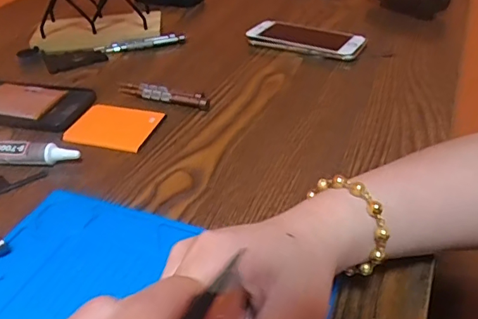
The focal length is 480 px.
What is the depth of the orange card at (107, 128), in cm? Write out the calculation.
Endpoints: (62, 140), (165, 114)
Physical size ≈ 10.3 cm
Size in pixels = √((165 − 62)² + (140 − 114)²) = 106 px
Depth = focal length × physical size / size in pixels = 480 × 10.3 / 106 = 46.6 cm
